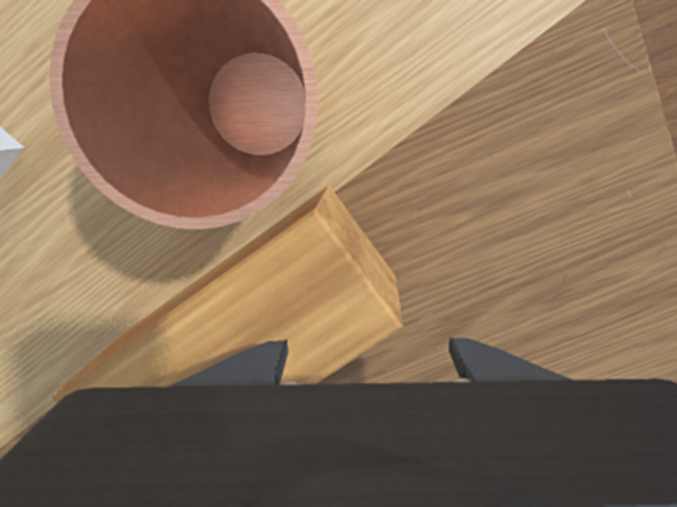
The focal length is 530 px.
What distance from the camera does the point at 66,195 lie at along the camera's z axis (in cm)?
23.5

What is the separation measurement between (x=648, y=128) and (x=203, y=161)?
17.8 cm

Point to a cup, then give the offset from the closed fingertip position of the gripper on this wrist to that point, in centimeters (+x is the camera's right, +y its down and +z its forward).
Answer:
[185,104], offset (-6.5, -8.2, 3.6)

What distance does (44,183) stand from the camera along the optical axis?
0.234 m

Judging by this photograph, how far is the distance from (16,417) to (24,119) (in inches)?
5.58

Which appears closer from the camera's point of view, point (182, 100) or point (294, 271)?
point (294, 271)

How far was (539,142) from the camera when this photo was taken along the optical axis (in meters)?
0.218

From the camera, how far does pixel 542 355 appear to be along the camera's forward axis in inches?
9.51

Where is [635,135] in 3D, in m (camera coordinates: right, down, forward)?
(0.123, -0.049, 0.215)

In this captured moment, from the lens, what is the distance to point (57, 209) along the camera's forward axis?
9.33 inches

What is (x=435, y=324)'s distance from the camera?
0.790ft

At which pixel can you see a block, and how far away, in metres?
(263, 302), 0.177 metres

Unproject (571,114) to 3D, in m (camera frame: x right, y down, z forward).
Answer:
(0.096, -0.057, 0.214)

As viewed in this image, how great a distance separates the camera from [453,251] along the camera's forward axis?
0.760 ft

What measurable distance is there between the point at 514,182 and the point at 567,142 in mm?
27

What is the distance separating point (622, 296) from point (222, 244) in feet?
0.590

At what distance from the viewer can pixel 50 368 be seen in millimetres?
257
